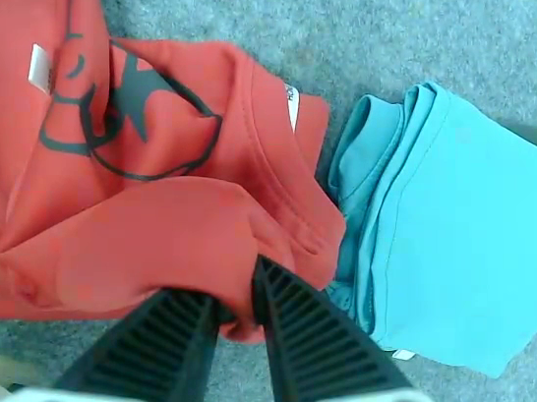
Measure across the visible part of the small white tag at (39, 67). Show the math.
Actual span ≈ 1.6 cm
Edges: (39, 46), (39, 88)
Span in the image = 88 - 46 = 42 px
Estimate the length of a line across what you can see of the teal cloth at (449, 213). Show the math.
Actual span ≈ 14.0 cm
Edges: (398, 348), (486, 117)
Span in the image = √((486 - 398)² + (348 - 117)²) = 247 px
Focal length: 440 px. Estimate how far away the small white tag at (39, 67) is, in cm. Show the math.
Distance = focal length · actual span / span in the image = 440 · 1.6 / 42 = 16.8 cm
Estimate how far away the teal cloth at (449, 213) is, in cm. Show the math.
Distance = focal length · actual span / span in the image = 440 · 14.0 / 247 = 24.9 cm
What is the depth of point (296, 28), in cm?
24.9
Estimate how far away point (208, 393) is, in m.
0.243
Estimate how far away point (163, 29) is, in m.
0.220
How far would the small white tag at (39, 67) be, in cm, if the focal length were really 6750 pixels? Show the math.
Distance = focal length · actual span / span in the image = 6750 · 1.6 / 42 = 257.1 cm
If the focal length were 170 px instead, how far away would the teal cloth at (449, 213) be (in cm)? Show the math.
Distance = focal length · actual span / span in the image = 170 · 14.0 / 247 = 9.6 cm
